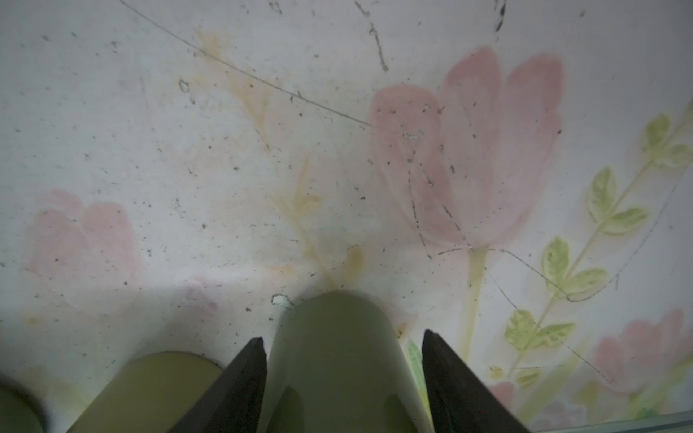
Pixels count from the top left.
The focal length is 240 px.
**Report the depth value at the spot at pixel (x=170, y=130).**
Depth: 11.2 cm.

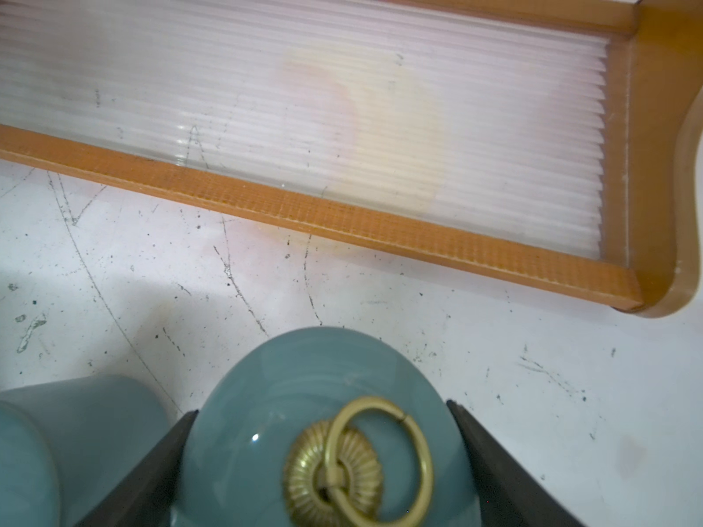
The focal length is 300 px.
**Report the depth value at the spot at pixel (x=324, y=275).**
Depth: 18.2 cm.

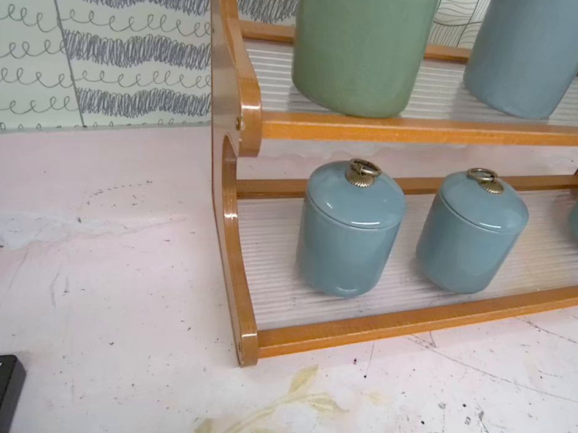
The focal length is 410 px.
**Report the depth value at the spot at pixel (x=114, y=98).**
Depth: 51.4 cm.

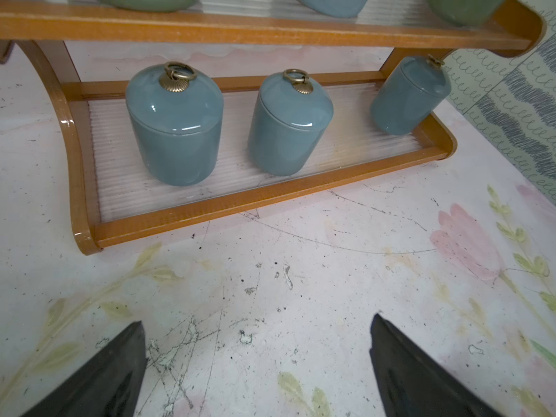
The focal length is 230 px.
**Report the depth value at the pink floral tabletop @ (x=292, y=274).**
Depth: 24.6 cm.

